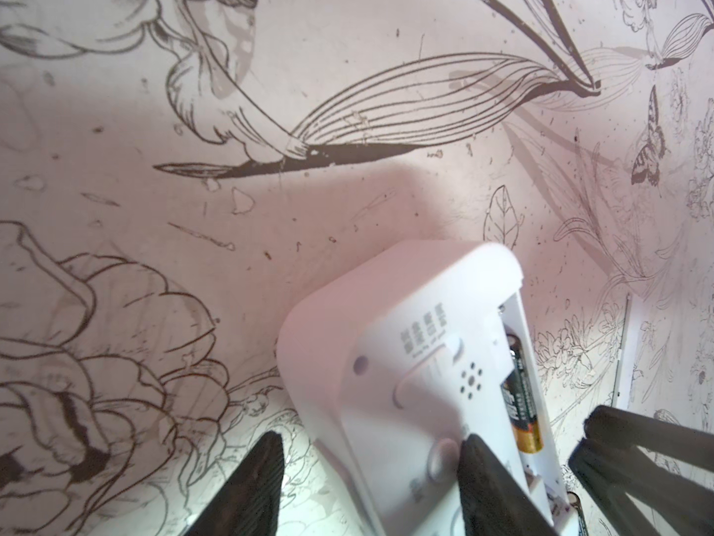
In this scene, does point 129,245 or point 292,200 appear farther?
point 292,200

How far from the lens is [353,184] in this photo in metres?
0.13

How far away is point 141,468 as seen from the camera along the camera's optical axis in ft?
0.32

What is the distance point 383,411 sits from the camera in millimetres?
81

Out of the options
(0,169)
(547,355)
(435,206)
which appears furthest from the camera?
(547,355)

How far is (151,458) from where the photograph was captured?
0.10 m

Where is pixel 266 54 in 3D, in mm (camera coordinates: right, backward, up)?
(-29, -109, 65)

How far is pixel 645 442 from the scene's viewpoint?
0.12m

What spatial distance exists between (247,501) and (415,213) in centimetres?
11.0

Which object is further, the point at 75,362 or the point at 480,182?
the point at 480,182

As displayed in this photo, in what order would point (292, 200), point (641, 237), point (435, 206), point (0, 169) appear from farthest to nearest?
point (641, 237), point (435, 206), point (292, 200), point (0, 169)

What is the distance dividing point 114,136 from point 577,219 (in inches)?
9.62

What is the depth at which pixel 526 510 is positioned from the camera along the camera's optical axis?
0.07m

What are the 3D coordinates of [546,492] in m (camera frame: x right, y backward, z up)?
(0.075, -0.128, -0.082)

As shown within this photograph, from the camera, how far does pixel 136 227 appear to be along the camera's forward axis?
94 mm

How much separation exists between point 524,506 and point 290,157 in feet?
0.36

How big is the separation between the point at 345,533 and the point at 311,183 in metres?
0.13

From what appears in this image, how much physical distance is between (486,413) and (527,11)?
0.20 m

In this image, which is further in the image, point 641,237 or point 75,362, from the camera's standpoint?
point 641,237

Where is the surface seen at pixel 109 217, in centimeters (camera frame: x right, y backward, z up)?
(-6.5, -9.1, 1.3)

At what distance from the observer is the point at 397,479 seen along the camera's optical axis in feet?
0.27

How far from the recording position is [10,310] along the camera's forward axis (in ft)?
0.27

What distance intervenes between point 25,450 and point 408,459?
3.69 inches
